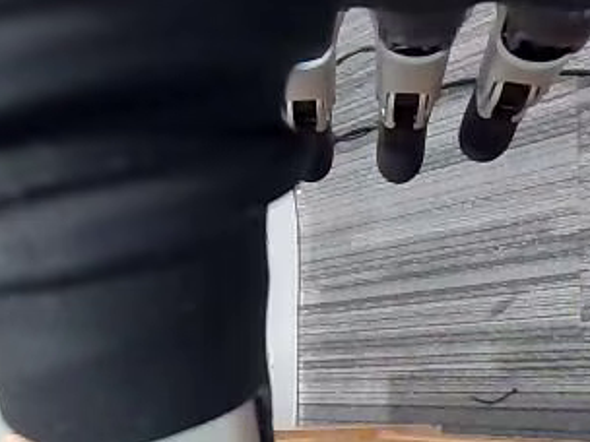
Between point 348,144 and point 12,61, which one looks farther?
point 348,144

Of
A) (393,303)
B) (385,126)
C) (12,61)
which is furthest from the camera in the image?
(393,303)

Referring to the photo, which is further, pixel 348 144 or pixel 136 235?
pixel 348 144

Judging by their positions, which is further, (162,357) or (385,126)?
(385,126)

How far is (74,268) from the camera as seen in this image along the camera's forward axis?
0.05 metres

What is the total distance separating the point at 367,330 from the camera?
0.70 m

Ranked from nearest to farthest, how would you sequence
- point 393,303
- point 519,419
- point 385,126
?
point 385,126
point 519,419
point 393,303

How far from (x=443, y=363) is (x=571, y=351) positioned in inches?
5.33

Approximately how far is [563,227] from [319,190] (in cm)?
34.0

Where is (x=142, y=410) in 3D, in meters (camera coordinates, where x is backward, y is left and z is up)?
(-0.054, 0.015, -0.018)

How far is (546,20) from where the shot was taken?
0.421 ft

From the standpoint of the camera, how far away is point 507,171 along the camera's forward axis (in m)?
0.62

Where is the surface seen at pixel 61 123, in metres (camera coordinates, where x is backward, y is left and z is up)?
(-0.045, 0.017, 0.007)

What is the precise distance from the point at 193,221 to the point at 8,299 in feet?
0.06

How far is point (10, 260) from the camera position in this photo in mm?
49

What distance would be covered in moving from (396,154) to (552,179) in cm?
43.7

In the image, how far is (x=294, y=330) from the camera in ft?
2.48

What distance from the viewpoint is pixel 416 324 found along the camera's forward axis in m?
0.66

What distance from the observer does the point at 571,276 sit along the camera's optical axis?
1.805ft

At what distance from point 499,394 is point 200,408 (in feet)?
1.89

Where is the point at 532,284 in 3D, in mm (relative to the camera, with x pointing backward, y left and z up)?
(-575, -235, -62)

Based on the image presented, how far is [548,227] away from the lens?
1.899 ft

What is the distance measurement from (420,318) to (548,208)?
0.18m
